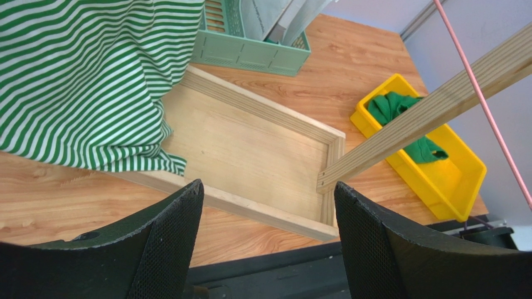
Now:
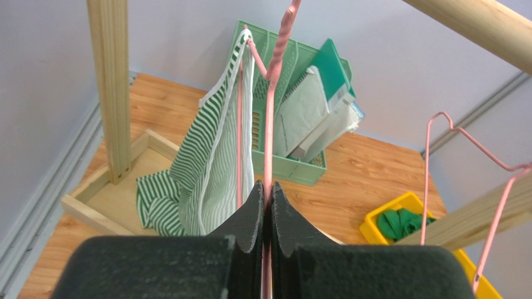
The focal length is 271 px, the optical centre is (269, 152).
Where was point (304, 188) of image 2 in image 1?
[287, 80]
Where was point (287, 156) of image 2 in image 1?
[265, 39]
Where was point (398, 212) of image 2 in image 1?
[386, 96]
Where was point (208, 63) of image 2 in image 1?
out of view
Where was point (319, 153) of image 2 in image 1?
[299, 36]
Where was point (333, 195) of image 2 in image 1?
[318, 85]
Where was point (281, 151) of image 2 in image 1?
[256, 34]
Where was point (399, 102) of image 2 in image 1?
out of view
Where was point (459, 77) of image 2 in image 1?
out of view
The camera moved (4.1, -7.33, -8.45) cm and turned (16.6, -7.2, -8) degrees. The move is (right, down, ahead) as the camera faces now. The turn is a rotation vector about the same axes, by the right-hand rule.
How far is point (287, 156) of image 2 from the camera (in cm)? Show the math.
In image 1: (265, 39)
Lens distortion: small
With the camera's turn undone = (265, 39) rotated by (-16.6, 7.2, 8) degrees = (308, 125)
Shift in y = 125 − 156 = -31 px
Pixels from centre = 125 − 152 = -27 px
Depth = (focal length × move down − pixels from centre × move ahead) / shift = (271 × (-7.33) − (-27) × (-8.45)) / (-31) = (-1986.43 − 228.15) / (-31) = -2214.58 / (-31) = 71.4 cm
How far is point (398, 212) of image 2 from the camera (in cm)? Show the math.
In image 1: (386, 96)
Lens distortion: small
With the camera's turn undone = (386, 96) rotated by (-16.6, 7.2, 8) degrees = (429, 194)
Shift in x = 429 − 398 = 31 px
Pixels from centre = 429 − 269 = 160 px
Depth = (focal length × move right − pixels from centre × move ahead) / shift = (271 × 4.1 − 160 × (-8.45)) / 31 = (1111.1 − (-1352)) / 31 = 2463.1 / 31 = 79.5 cm
